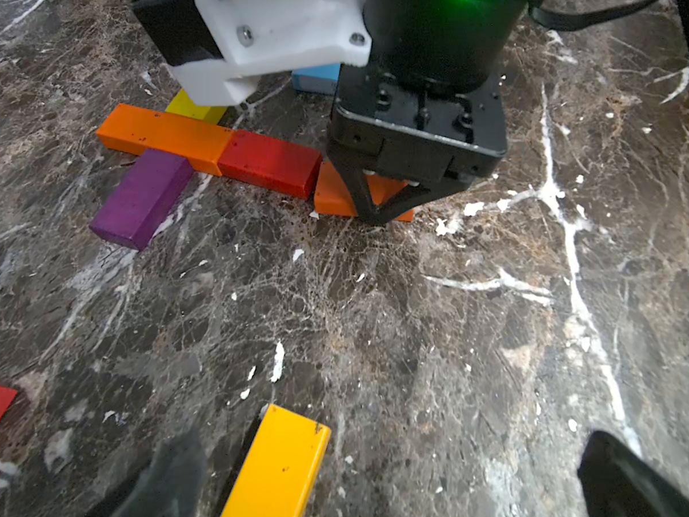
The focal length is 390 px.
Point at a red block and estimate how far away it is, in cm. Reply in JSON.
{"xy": [271, 161], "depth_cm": 24.3}
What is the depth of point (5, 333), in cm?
20.3
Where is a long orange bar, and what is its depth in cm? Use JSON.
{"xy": [163, 132], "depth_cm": 25.5}
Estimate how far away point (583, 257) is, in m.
0.228
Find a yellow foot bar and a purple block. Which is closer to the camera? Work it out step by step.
Yellow foot bar: at (268, 493), depth ~ 15.7 cm
Purple block: at (141, 199), depth ~ 22.9 cm
Compare the depths: 15.7 < 22.9
Answer: yellow foot bar
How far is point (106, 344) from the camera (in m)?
0.201
